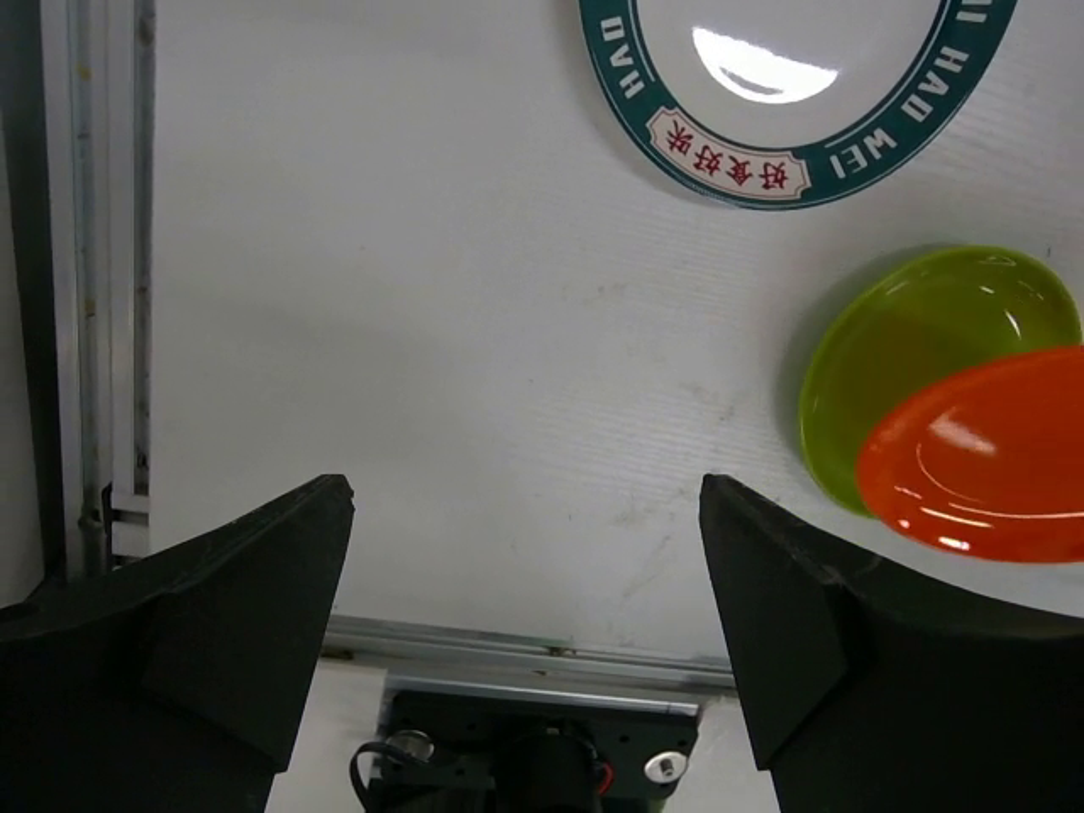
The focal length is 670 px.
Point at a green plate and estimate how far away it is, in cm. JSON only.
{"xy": [957, 309], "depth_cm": 32.2}
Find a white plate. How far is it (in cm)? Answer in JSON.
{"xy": [766, 102], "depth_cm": 28.2}
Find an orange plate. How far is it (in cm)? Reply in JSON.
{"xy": [973, 466], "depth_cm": 32.9}
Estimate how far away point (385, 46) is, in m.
0.26
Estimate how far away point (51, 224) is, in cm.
31.2
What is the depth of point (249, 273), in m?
0.29
